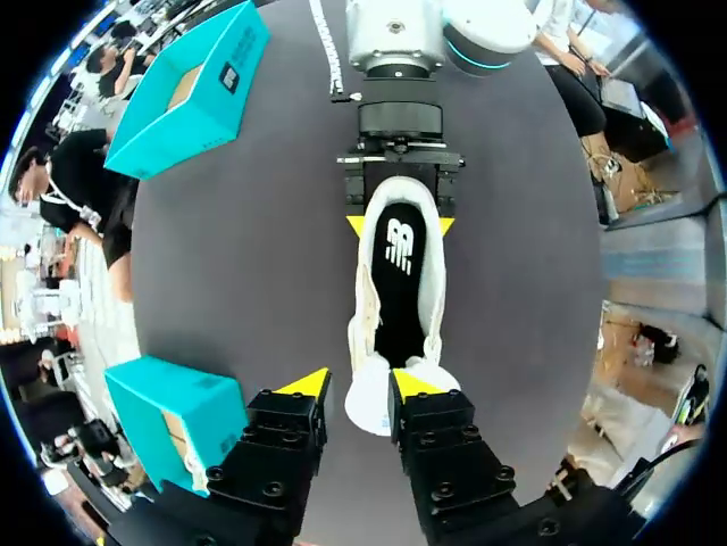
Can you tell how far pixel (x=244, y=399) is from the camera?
Estimated at 33.6 cm.

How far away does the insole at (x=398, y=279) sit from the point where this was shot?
Depth: 27.0 cm.

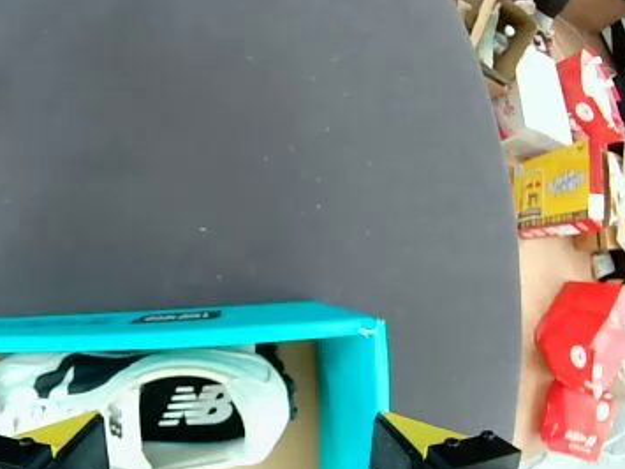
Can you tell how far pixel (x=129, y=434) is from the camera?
Estimated at 17.2 cm.

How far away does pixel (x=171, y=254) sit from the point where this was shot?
Depth: 29.3 cm.

